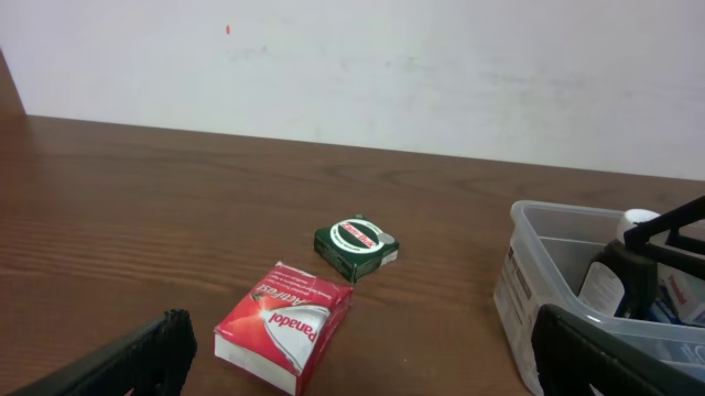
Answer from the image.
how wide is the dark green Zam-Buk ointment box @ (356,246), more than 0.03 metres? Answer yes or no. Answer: Yes
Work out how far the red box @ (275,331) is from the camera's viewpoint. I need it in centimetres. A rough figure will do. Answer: 25 centimetres
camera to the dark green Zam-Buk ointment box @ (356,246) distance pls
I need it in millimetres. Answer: 347 millimetres
